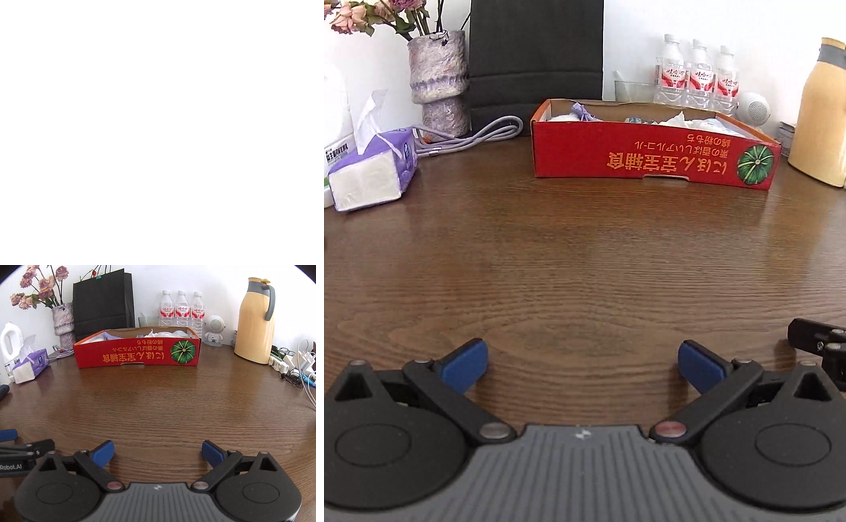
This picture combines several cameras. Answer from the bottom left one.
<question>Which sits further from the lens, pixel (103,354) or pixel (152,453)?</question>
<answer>Pixel (103,354)</answer>
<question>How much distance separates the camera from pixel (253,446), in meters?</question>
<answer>0.153 m</answer>
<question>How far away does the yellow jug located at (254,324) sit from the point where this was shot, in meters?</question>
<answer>0.336 m</answer>
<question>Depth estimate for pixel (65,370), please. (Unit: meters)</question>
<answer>0.363 m</answer>
